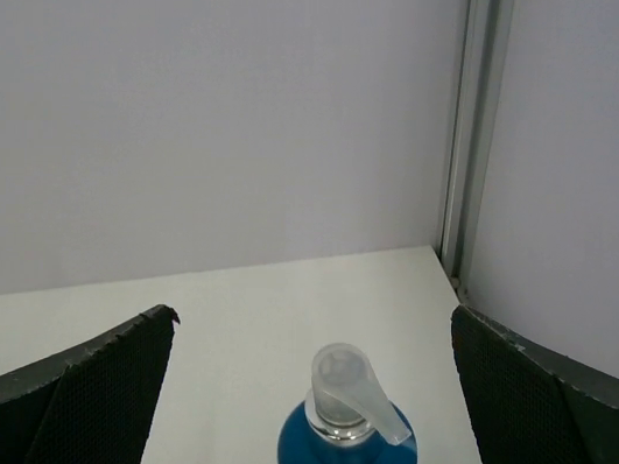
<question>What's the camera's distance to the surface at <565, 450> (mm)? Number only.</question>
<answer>80</answer>
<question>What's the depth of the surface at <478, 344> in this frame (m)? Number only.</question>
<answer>0.126</answer>
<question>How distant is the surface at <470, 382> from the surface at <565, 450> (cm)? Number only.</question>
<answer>5.3</answer>
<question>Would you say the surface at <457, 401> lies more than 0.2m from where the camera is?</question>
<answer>Yes</answer>
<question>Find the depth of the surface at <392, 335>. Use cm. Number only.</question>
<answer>39.6</answer>
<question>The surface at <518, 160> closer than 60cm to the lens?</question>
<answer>Yes</answer>
